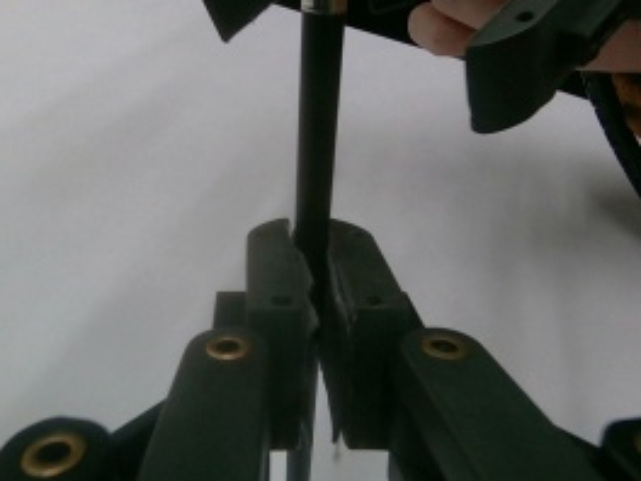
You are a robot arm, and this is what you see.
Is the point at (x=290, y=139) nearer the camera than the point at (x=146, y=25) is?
Yes

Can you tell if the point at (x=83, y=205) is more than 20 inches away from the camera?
No

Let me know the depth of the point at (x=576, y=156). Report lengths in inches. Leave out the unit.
14.7

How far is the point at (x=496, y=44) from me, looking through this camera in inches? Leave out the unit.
3.9

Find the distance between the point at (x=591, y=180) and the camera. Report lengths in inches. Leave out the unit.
13.9

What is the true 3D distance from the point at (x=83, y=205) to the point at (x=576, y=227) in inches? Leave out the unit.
10.3

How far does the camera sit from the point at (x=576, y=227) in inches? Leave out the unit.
12.2

